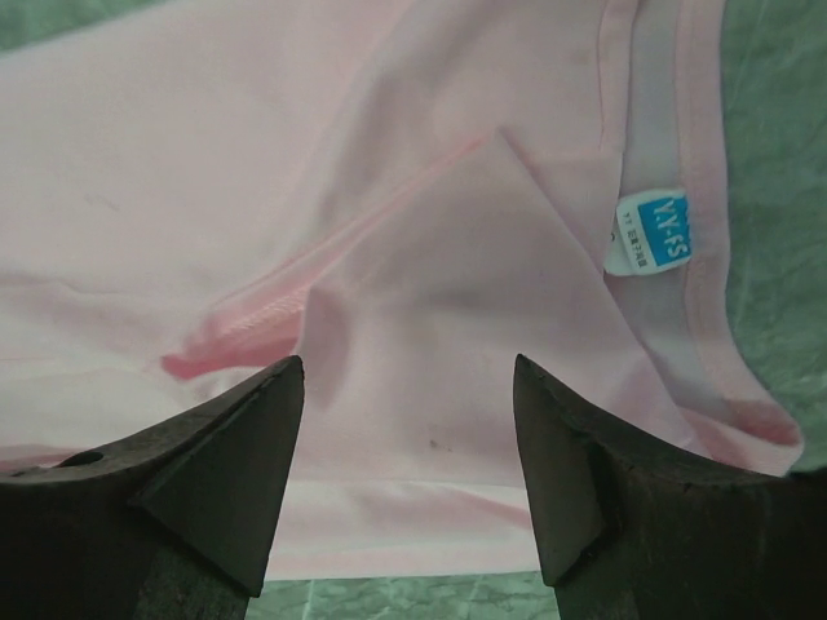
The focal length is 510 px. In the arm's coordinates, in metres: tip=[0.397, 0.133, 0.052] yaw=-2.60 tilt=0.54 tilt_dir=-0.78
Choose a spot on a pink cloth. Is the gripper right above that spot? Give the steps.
Pink cloth: at (371, 187)
Going straight down, the gripper lands at: (426, 320)
Gap right in the image: about -0.018 m
Gap up in the image: about 0.047 m
Image right, in the arm's axes = (cos(yaw), sin(yaw)) = (cos(-2.60), sin(-2.60)) = (-0.857, -0.516)
Image up, in the arm's axes = (-sin(yaw), cos(yaw)) = (0.516, -0.857)
Move = gap right * image right + gap up * image up = -0.018 * (-0.857, -0.516) + 0.047 * (0.516, -0.857) = (0.040, -0.031) m
Target = tip + move = (0.397, 0.133) + (0.040, -0.031) = (0.437, 0.102) m
Length of the move = sqrt(0.040^2 + (-0.031)^2) = 0.051 m
Lined up (within 0.02 m)? 0.051 >= 0.02, so no
